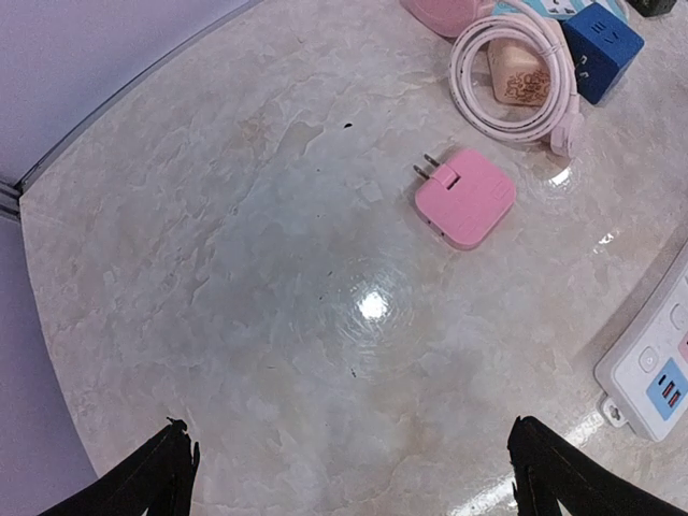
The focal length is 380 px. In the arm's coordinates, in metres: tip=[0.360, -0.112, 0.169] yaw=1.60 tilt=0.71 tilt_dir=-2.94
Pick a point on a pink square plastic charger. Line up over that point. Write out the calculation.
Pink square plastic charger: pixel (469, 200)
Spot straight below the gripper: (382, 388)
Offset right in the image ≈ 0.067 m
Offset up in the image ≈ 0.125 m
Image right, in the arm's axes = (cos(yaw), sin(yaw)) = (cos(1.60), sin(1.60)) = (-0.029, 1.000)
Image up, in the arm's axes = (-sin(yaw), cos(yaw)) = (-1.000, -0.029)
Move = offset right * image right + offset up * image up = 0.067 * (-0.029, 1.000) + 0.125 * (-1.000, -0.029) = (-0.127, 0.063) m
Goal = tip + move = (0.360, -0.112) + (-0.127, 0.063) = (0.233, -0.049) m
Distance to move = sqrt((-0.127)^2 + 0.063^2) = 0.142 m
Already lined up (within 0.02 m)? 0.142 >= 0.02, so no
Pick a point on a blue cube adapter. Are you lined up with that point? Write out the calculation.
Blue cube adapter: pixel (602, 39)
Spot straight below the gripper: (382, 388)
Offset right in the image ≈ 0.196 m
Offset up in the image ≈ 0.246 m
Image right, in the arm's axes = (cos(yaw), sin(yaw)) = (cos(1.60), sin(1.60)) = (-0.029, 1.000)
Image up, in the arm's axes = (-sin(yaw), cos(yaw)) = (-1.000, -0.029)
Move = offset right * image right + offset up * image up = 0.196 * (-0.029, 1.000) + 0.246 * (-1.000, -0.029) = (-0.252, 0.189) m
Goal = tip + move = (0.360, -0.112) + (-0.252, 0.189) = (0.108, 0.077) m
Distance to move = sqrt((-0.252)^2 + 0.189^2) = 0.315 m
Lined up (within 0.02 m)? 0.315 >= 0.02, so no
